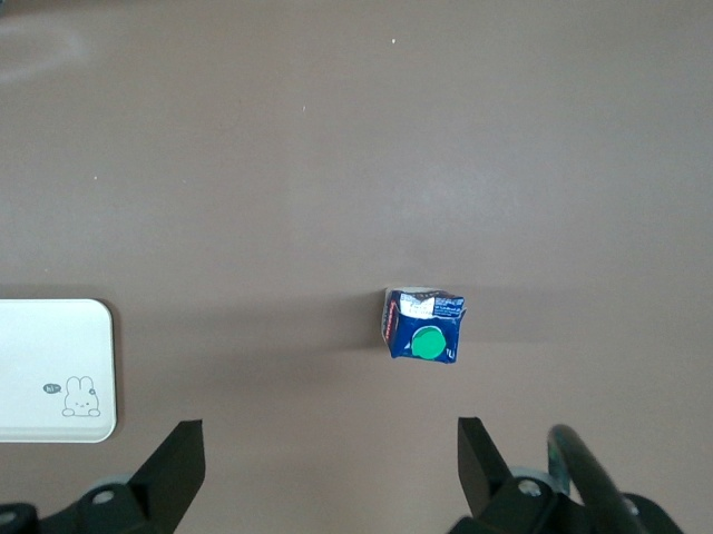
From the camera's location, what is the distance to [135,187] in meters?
0.634

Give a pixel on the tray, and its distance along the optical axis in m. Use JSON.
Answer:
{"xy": [56, 373], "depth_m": 0.650}

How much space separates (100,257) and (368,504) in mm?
551

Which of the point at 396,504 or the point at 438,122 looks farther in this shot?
the point at 396,504

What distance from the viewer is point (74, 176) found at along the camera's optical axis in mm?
636

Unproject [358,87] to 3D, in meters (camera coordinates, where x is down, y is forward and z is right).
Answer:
(-0.258, 0.610, -0.001)

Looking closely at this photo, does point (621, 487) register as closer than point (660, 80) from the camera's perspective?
No

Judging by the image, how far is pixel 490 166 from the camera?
61.0 centimetres

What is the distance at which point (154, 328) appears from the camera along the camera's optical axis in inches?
25.45

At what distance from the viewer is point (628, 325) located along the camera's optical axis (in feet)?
2.025

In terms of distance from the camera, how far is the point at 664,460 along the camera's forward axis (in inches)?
24.73

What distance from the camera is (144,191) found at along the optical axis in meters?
0.634

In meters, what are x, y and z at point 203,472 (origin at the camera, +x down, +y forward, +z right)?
(0.073, 0.153, -0.056)

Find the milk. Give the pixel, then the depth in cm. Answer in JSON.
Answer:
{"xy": [422, 329], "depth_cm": 42.8}

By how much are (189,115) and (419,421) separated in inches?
22.14

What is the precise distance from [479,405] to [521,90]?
45.7cm

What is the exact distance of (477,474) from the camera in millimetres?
124

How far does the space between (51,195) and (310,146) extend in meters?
0.396
